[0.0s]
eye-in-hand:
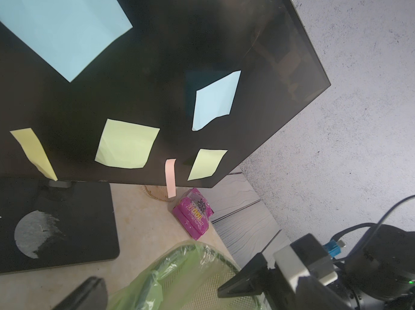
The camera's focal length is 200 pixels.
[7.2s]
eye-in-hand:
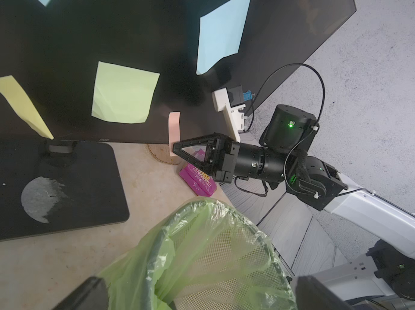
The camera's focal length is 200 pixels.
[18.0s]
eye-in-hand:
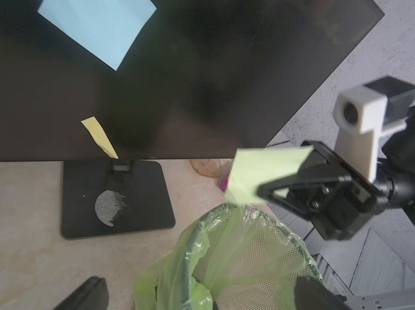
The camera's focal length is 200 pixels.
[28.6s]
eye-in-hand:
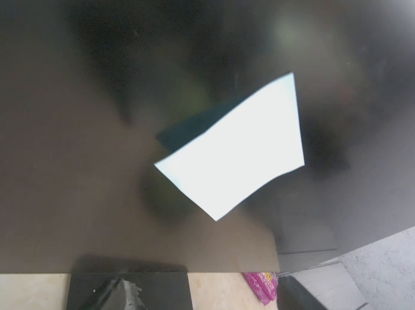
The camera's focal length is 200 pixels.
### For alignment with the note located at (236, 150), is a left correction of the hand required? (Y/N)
N

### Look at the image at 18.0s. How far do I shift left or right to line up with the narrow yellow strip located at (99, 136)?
Centering the tool tip on the narrow yellow strip located at (99, 136) calls for a sideways translation of 14.4 cm to the left.

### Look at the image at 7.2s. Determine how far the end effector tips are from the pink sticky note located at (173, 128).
The gap from the gripper tips to the pink sticky note located at (173, 128) is around 28.9 cm.

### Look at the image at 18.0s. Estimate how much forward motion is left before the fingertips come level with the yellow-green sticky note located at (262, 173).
The yellow-green sticky note located at (262, 173) lies ahead of the gripper tips, along the gripper axis, by 11.9 cm.

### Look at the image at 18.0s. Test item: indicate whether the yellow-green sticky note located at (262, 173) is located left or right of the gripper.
In the photo, the yellow-green sticky note located at (262, 173) is found to the right of the gripper.

